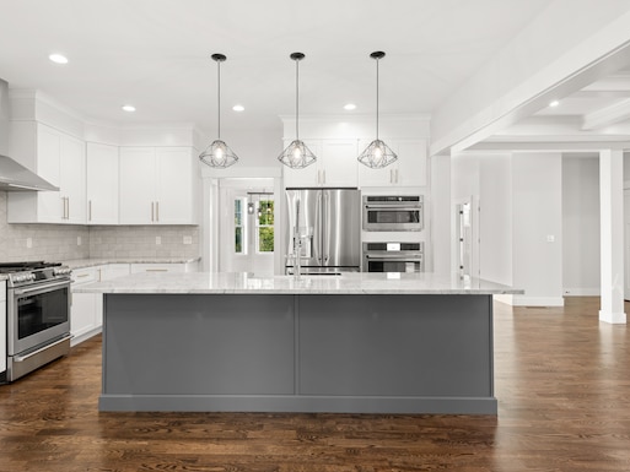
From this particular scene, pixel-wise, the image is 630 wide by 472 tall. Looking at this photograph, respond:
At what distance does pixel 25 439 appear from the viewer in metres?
2.50

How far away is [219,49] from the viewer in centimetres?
348

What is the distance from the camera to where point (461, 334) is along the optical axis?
9.84 feet

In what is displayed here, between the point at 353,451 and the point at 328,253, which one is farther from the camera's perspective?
the point at 328,253

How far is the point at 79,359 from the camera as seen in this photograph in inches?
162

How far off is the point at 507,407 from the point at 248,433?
1.75 meters

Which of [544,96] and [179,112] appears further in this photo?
[179,112]

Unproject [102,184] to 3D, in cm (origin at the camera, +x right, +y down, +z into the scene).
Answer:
(-268, -65, 548)

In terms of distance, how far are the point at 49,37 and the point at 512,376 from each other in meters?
4.48

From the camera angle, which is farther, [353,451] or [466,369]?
[466,369]

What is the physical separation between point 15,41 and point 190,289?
2453mm

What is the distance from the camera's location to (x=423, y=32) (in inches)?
128

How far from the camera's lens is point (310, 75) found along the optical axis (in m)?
4.06

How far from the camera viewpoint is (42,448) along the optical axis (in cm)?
240

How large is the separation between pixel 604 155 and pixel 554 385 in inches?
150

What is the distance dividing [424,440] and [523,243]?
17.3 ft

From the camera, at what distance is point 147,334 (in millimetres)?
2954

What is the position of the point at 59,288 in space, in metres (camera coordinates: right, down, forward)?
(-2.44, 0.50, 4.14)

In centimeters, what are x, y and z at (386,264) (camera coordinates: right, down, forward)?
(87, 35, 553)

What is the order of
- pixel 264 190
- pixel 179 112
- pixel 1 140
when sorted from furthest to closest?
pixel 264 190 → pixel 179 112 → pixel 1 140

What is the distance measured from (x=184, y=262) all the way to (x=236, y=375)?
2958 millimetres

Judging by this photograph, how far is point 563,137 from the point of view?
5.46m

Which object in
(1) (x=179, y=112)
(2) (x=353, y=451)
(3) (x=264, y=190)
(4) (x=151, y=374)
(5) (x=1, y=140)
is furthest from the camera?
(3) (x=264, y=190)
